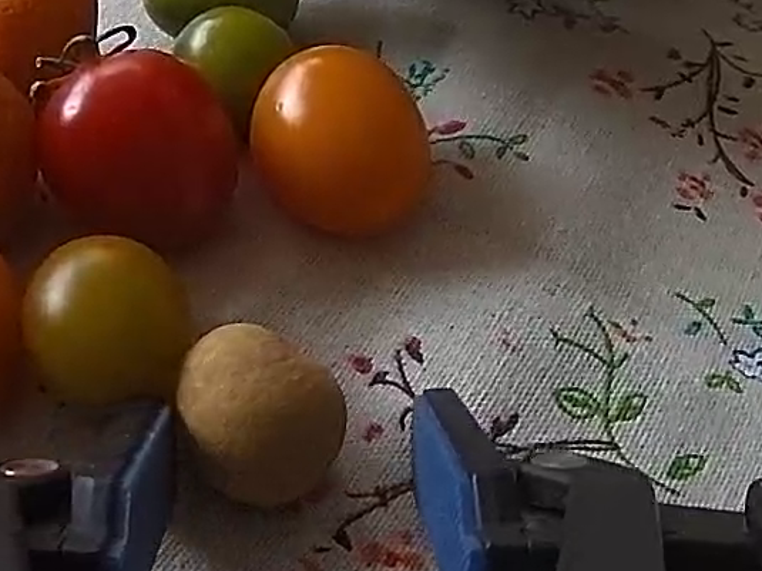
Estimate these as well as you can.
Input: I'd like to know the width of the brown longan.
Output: 1.0 inches
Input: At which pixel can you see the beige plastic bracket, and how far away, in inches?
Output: This image doesn't seem to have a beige plastic bracket in it.
